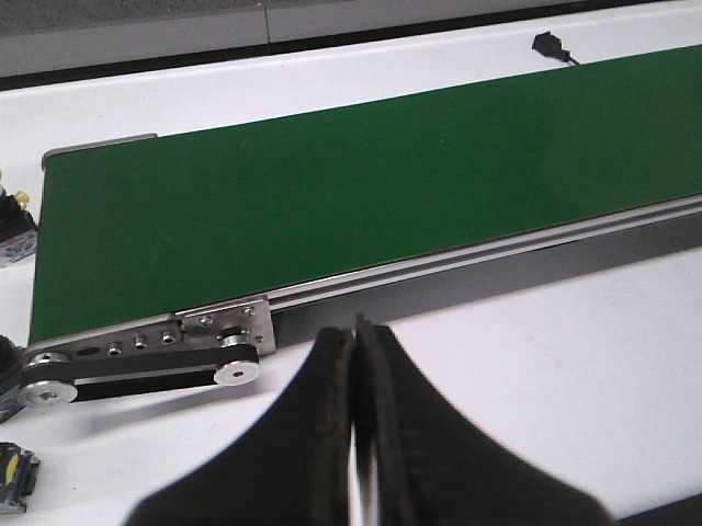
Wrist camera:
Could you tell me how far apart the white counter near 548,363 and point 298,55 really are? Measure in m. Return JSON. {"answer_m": 0.398}
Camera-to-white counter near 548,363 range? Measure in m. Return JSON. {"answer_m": 0.358}
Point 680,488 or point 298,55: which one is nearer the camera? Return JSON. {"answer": "point 680,488"}
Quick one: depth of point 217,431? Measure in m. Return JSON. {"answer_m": 0.332}
